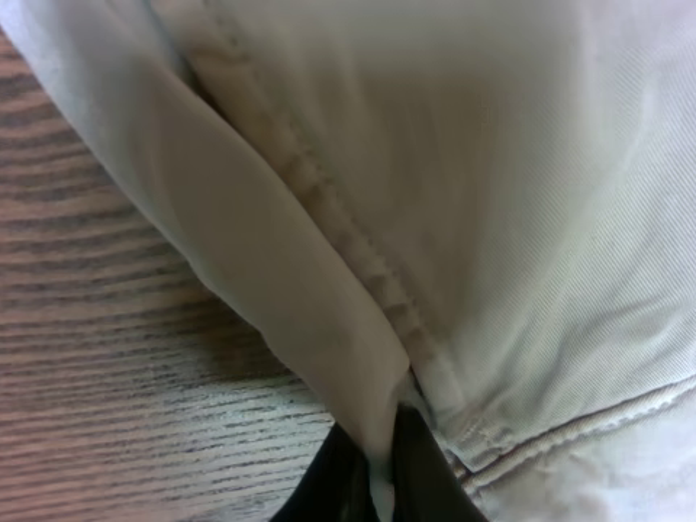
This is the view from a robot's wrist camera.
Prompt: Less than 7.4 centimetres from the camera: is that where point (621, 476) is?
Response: No

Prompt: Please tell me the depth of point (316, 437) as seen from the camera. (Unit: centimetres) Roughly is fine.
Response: 11 centimetres

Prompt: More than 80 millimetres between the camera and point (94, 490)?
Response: Yes

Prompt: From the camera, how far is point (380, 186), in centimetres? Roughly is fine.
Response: 9 centimetres

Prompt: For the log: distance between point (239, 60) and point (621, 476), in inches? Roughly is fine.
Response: 5 inches

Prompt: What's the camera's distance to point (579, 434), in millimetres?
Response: 113 millimetres

